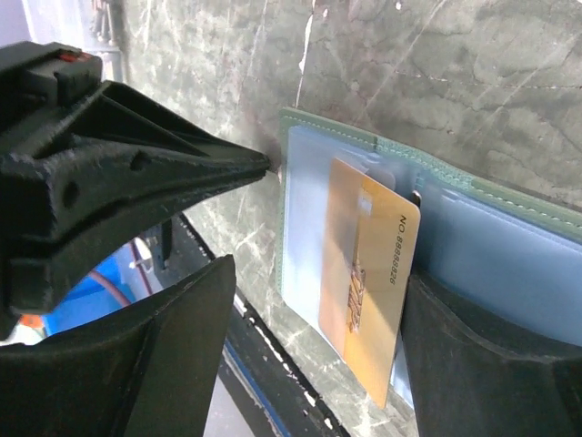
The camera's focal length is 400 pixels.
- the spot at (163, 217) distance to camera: 165 millimeters
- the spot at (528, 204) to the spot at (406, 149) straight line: 45 millimeters
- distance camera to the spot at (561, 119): 93 millimeters
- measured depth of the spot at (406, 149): 134 millimeters
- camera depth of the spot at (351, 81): 150 millimeters
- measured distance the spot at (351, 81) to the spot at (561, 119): 77 millimeters
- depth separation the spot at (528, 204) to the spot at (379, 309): 41 millimeters
